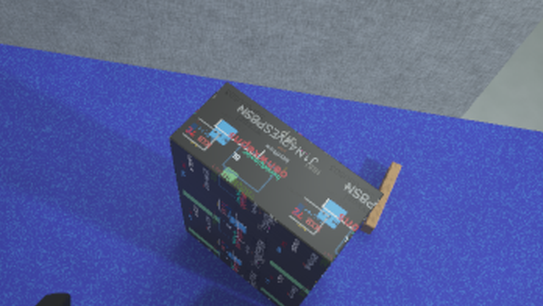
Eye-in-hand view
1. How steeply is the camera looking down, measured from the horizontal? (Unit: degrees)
About 62 degrees
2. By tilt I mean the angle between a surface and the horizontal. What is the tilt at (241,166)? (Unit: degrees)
About 0 degrees
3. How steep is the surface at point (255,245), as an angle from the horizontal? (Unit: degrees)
About 90 degrees
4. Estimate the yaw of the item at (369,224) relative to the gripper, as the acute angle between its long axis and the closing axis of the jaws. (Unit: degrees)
About 64 degrees
